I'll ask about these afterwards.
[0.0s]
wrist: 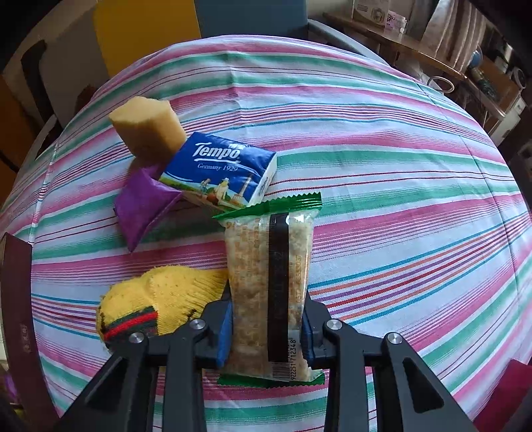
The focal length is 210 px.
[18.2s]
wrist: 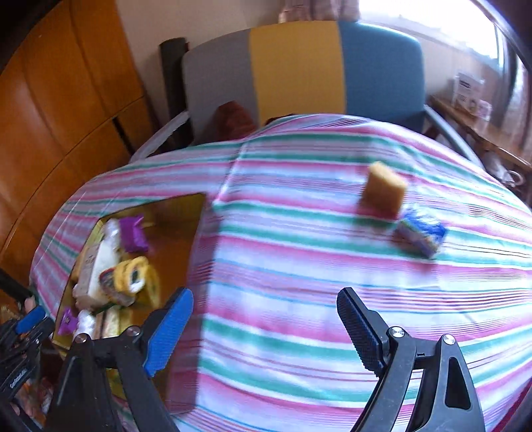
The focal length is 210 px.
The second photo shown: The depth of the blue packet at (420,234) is 0.213m.
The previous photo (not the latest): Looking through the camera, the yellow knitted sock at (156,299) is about 0.089m away.
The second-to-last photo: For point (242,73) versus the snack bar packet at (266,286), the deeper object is point (242,73).
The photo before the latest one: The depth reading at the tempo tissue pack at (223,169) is 0.128m.
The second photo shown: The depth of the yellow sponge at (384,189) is 0.245m.
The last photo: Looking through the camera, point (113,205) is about 0.426m away.
